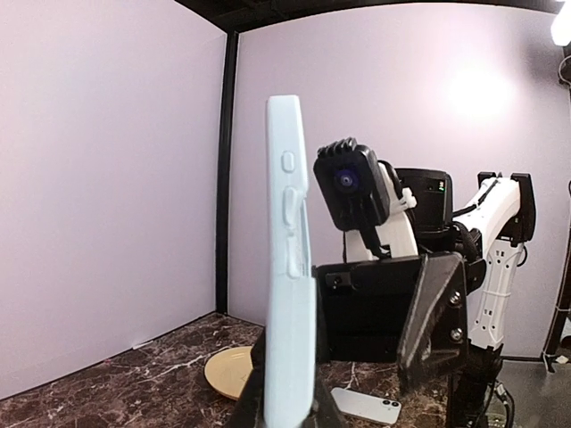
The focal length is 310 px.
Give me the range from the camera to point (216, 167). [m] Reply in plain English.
The distance between the lens and point (216, 167) is 0.959 m.
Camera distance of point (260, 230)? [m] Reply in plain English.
The range from the camera to point (260, 230) is 0.936 m.
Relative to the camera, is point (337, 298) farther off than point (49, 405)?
No
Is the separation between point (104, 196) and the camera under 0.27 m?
No
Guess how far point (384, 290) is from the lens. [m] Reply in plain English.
Point (384, 290) is at a depth of 0.176 m.
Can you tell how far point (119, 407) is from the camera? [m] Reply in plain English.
Point (119, 407) appears at a camera distance of 0.060 m.
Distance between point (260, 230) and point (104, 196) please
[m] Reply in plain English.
Measured in 3D, the distance from point (260, 230) to point (104, 196) is 0.475 m.
